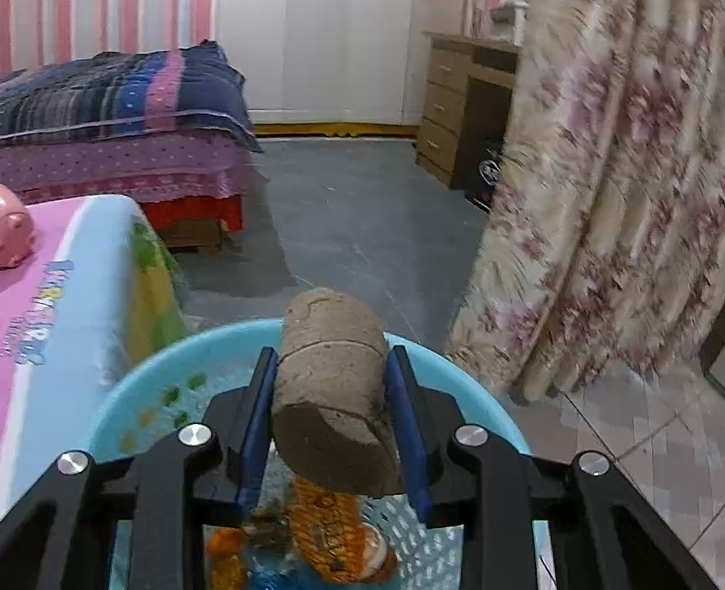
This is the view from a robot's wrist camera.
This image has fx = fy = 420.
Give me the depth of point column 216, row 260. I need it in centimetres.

About 124.2 centimetres from the camera.

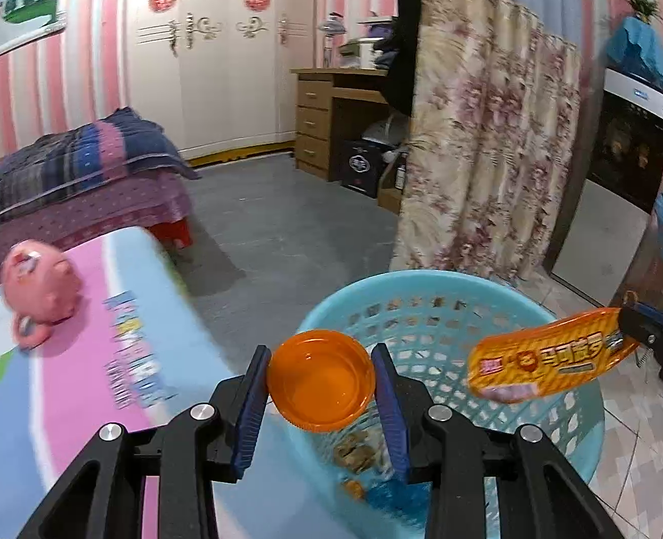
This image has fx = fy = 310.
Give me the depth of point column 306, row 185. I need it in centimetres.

About 192.6 centimetres from the camera.

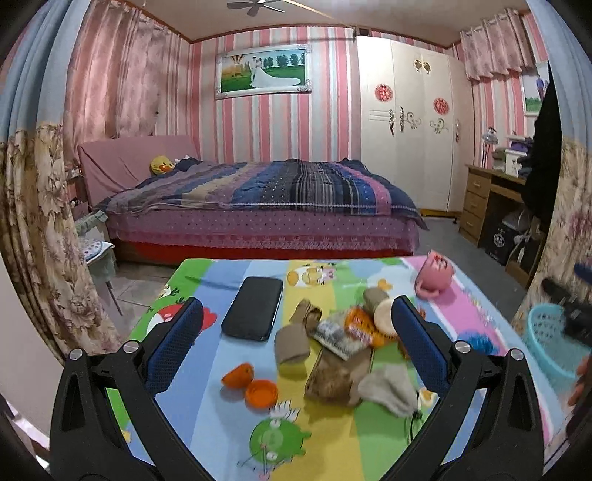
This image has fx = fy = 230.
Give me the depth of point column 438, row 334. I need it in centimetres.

About 7.1 centimetres from the camera.

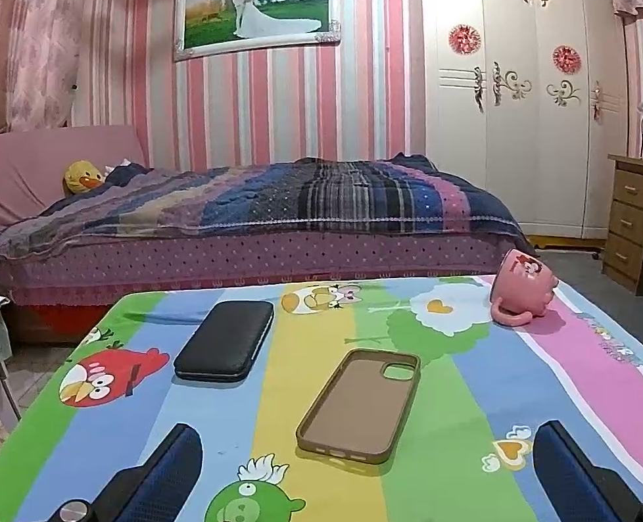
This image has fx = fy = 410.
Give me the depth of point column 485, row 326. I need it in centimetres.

About 45.6 centimetres from the camera.

